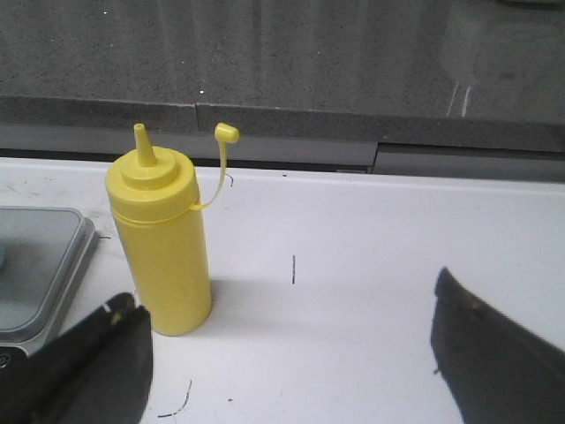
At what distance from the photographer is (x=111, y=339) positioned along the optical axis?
93 millimetres

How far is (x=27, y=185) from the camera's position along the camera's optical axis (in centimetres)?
53.4

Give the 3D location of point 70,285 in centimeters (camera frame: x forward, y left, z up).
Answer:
(40.6, 19.4, -7.8)

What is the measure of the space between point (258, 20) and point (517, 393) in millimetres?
724

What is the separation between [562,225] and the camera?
0.515 meters

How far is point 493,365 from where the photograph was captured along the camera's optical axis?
85 mm

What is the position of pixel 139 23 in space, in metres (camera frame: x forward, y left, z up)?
(0.686, 0.219, 0.279)

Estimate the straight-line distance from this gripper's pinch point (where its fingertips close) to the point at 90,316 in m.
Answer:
0.049

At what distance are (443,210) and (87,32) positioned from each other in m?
0.563

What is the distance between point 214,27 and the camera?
27.02 inches

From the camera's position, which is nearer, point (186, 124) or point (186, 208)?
point (186, 208)

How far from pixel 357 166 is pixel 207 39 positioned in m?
0.297

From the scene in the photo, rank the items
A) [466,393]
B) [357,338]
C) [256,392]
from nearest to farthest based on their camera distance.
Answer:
[466,393], [256,392], [357,338]

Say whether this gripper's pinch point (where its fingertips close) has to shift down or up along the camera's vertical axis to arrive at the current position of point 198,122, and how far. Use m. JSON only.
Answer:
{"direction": "up", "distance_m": 0.128}

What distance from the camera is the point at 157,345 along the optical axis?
38.2 cm

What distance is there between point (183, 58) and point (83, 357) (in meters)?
0.572

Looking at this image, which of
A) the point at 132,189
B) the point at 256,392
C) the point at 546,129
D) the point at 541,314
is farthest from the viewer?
the point at 546,129

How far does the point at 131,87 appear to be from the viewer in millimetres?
533

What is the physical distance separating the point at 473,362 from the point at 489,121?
0.476m

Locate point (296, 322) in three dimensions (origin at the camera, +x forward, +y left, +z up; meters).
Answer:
(0.405, -0.015, -0.112)

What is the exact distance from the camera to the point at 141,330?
0.109 meters

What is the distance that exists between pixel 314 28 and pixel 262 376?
54.4cm

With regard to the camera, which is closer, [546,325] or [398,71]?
[546,325]

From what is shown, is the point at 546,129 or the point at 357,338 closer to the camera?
the point at 357,338

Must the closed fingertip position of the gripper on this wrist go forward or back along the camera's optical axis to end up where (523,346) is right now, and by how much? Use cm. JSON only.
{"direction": "back", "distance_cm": 3.6}

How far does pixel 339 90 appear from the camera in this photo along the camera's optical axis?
549 millimetres

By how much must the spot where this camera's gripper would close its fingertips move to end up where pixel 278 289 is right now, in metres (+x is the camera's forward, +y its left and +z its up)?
(0.316, 0.004, -0.055)
